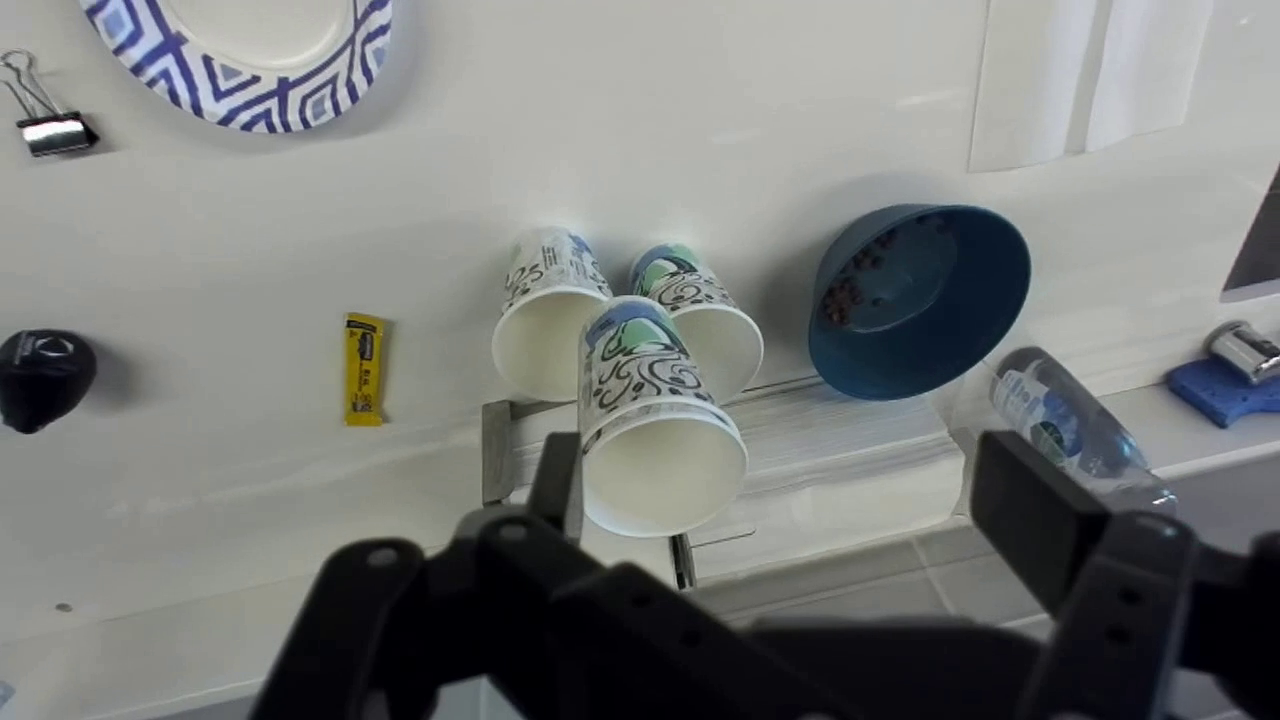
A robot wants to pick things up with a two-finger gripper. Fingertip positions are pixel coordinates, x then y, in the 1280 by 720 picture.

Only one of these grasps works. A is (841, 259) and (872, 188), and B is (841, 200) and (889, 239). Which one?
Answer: B

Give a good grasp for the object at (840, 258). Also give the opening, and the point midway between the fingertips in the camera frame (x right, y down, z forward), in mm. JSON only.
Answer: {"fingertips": [[837, 199], [875, 249]], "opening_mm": 58, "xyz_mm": [156, -103, 538]}

